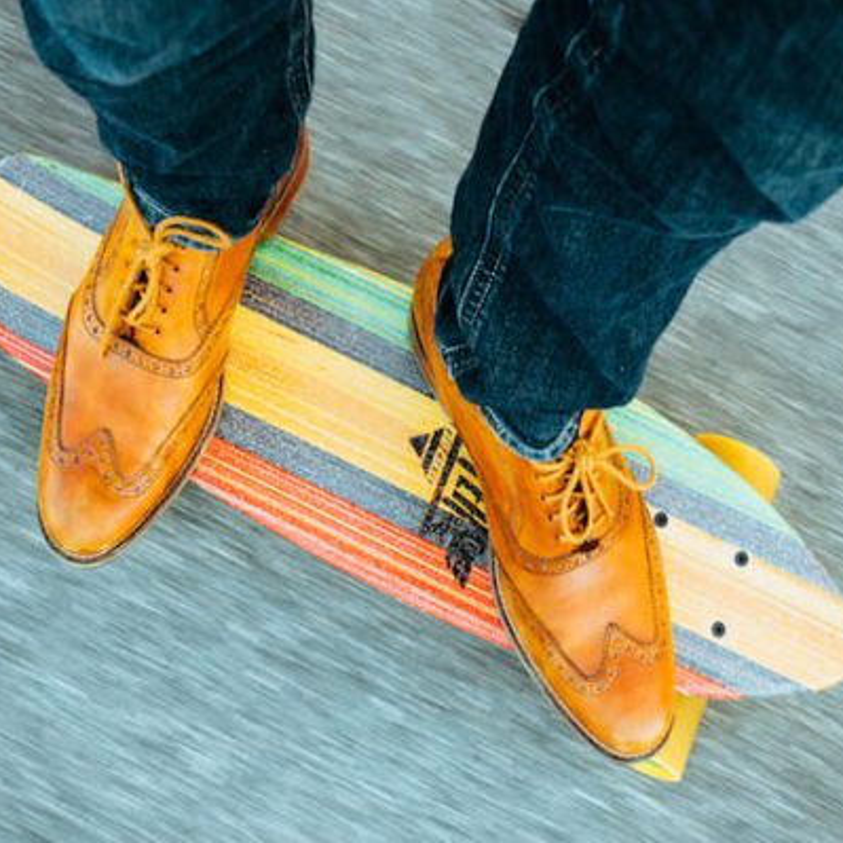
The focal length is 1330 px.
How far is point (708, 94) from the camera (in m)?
0.536
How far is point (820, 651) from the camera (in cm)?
84.8
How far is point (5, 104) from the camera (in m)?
0.937
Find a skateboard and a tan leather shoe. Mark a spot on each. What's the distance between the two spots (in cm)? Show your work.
Skateboard: pixel (404, 455), depth ≈ 84.9 cm
Tan leather shoe: pixel (569, 563), depth ≈ 78.1 cm
Gap across the image ≈ 11.6 cm
Depth gap = 84.9 - 78.1 = 6.8 cm
Distance = √(gap across the image² + depth gap²) = √(11.6² + 6.8²) = 13.4 cm
